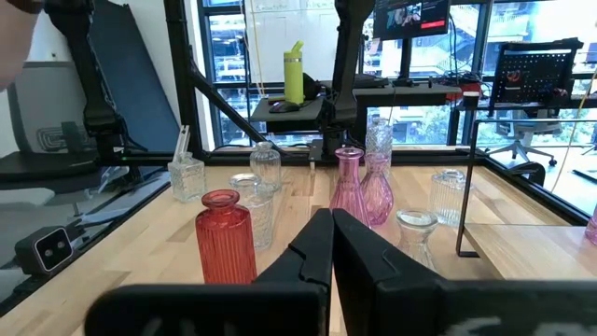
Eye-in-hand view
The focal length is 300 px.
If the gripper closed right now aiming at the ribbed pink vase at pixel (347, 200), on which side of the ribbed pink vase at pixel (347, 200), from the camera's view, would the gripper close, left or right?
left
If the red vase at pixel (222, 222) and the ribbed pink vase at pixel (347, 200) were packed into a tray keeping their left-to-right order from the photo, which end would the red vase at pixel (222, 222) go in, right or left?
left
